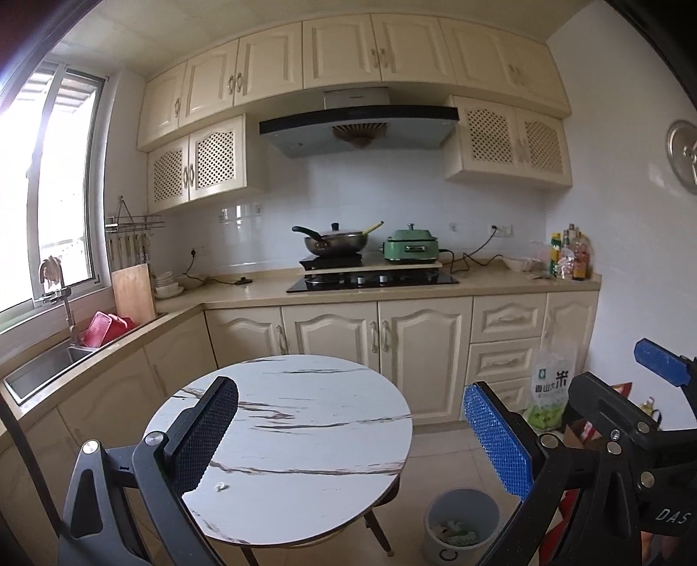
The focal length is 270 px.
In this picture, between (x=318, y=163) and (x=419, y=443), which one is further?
(x=318, y=163)

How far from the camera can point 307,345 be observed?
1.23m

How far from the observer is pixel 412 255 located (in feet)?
3.90

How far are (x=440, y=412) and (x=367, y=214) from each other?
1.17m

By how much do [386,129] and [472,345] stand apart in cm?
111.9

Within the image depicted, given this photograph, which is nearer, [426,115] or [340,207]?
[426,115]

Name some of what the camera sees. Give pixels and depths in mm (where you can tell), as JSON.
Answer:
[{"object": "round white marble-patterned table", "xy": [305, 418]}, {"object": "small crumpled white scrap", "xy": [221, 486]}, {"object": "grey round plastic bin", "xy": [462, 529], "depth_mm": 632}]

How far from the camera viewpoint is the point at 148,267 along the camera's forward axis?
3.160 feet

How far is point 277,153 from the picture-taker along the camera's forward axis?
1.45 meters

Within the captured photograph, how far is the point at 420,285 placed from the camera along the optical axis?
1.16 meters

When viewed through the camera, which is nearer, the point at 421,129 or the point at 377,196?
the point at 421,129

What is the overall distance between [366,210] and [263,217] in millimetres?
630

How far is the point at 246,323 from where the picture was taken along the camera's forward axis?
1209 millimetres

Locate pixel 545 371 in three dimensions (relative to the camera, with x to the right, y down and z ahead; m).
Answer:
(1.003, 0.321, 1.100)

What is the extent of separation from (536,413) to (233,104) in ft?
7.43

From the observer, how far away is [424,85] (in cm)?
95.3

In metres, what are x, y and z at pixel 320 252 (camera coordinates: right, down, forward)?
(-0.125, -0.258, 1.244)

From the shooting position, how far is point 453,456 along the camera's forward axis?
0.97 m
